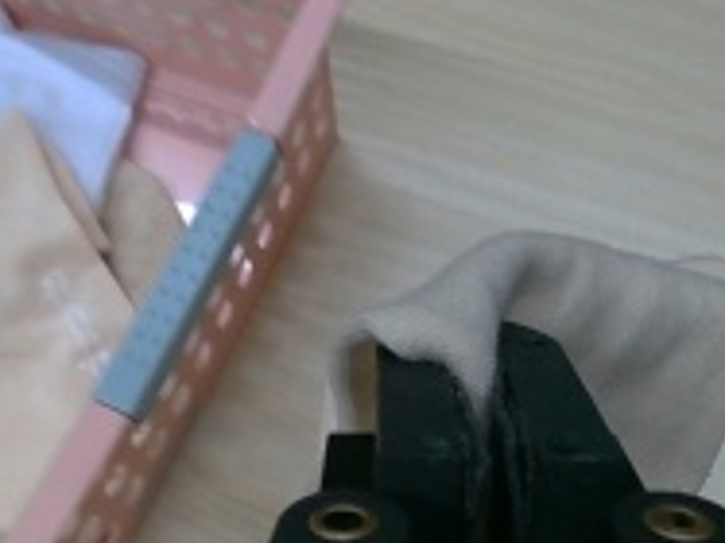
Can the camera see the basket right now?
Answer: yes
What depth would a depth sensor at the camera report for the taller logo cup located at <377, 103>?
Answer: I can't tell, because I don't see any taller logo cup.
